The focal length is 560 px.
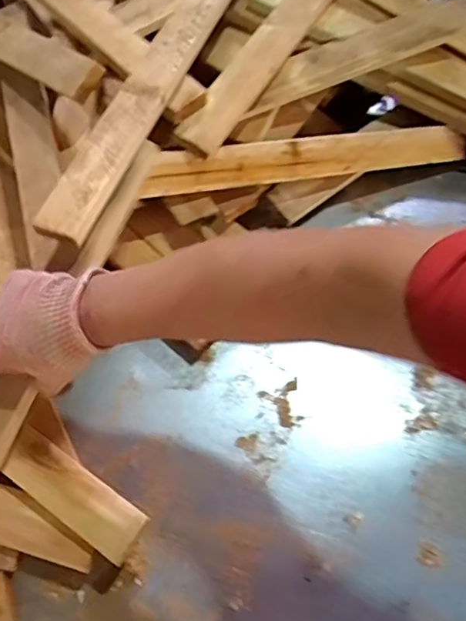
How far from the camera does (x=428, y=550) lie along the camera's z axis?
0.61 meters

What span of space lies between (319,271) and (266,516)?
34.8 centimetres

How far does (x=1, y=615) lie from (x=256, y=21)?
30.88 inches

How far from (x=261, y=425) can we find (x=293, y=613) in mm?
185

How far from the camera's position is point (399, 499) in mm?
629

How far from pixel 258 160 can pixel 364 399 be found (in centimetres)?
32.1

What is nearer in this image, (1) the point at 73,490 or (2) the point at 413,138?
(1) the point at 73,490

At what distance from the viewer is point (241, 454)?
644mm

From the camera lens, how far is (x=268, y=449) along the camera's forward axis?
0.65 metres

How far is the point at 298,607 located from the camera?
586 millimetres

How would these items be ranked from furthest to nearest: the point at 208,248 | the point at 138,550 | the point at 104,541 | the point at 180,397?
the point at 180,397
the point at 138,550
the point at 104,541
the point at 208,248

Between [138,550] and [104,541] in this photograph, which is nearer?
[104,541]

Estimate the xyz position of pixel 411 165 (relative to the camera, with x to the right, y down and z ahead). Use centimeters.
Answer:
(25.8, -21.1, 83.1)

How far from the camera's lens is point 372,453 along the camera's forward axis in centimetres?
65.3

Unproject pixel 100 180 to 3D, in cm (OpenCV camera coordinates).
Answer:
(-13.5, -13.2, 55.6)

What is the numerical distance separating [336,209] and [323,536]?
1.405ft

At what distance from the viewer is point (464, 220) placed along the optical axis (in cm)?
83.5

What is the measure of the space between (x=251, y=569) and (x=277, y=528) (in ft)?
0.16

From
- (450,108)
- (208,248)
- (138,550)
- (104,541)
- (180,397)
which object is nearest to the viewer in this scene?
(208,248)

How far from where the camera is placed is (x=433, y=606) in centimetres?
59.4

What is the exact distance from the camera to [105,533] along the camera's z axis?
1.769 ft

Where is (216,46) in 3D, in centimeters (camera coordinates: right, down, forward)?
(-2.5, -39.1, 81.1)

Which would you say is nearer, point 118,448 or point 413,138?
point 118,448
